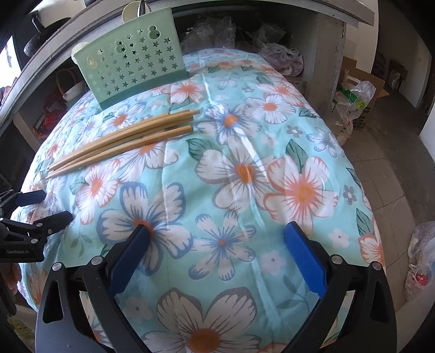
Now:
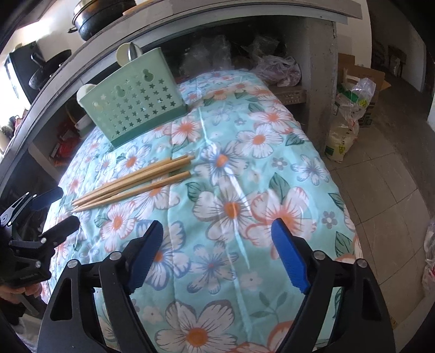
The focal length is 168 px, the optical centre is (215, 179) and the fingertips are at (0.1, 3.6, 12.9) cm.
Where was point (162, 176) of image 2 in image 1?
[156, 132]
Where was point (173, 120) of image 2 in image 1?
[172, 83]
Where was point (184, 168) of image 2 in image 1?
[184, 123]
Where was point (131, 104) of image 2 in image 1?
[129, 61]
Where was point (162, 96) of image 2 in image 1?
[164, 56]
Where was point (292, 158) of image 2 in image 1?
[307, 128]
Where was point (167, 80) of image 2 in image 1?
[173, 40]
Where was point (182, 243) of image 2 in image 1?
[180, 213]
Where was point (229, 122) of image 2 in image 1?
[235, 89]
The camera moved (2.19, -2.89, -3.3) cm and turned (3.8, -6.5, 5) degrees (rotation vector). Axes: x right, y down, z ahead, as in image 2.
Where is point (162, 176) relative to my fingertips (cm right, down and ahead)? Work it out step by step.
In image 1: (156, 132)
Lens distortion: too large to triangulate
Depth ≈ 20.5 cm
Right of the camera ≈ -6.7 cm
Down from the camera ≈ -0.4 cm
Offset = (right, down, depth) - fingertips = (-6.7, -0.4, 20.5) - (0.1, 3.6, 12.9) = (-6.8, -4.0, 7.6) cm
If I closed now, would that point be between the fingertips? no
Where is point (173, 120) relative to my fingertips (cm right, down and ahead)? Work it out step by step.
In image 1: (172, 83)
Lens distortion: too large to triangulate
Depth ≈ 28.4 cm
Right of the camera ≈ -7.6 cm
Down from the camera ≈ -10.6 cm
Offset = (right, down, depth) - fingertips = (-7.6, -10.6, 28.4) - (0.1, 3.6, 12.9) = (-7.7, -14.2, 15.5) cm
If I closed now, would that point be between the fingertips? no
